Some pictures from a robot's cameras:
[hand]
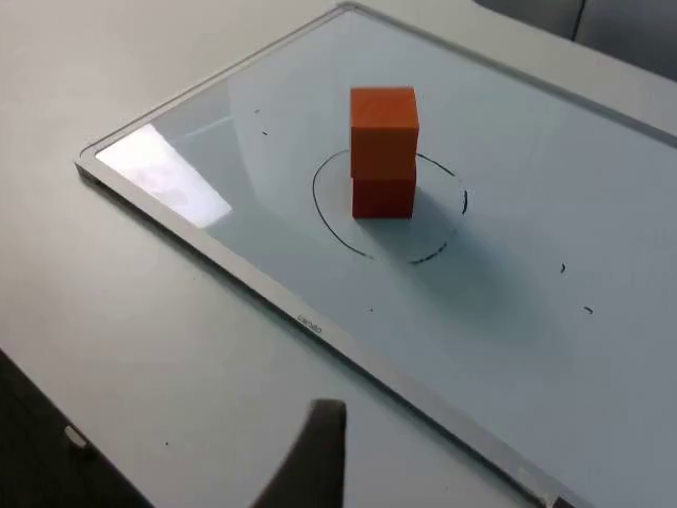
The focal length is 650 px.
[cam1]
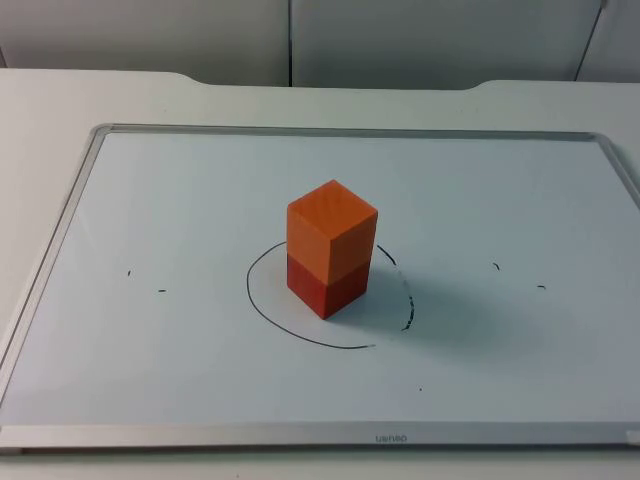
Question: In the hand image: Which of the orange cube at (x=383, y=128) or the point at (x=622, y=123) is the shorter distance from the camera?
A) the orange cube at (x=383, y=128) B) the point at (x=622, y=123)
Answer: A) the orange cube at (x=383, y=128)

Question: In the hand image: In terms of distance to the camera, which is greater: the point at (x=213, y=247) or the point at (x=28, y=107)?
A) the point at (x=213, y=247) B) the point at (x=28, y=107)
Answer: B) the point at (x=28, y=107)

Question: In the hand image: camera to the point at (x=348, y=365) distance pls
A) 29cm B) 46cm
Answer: B) 46cm

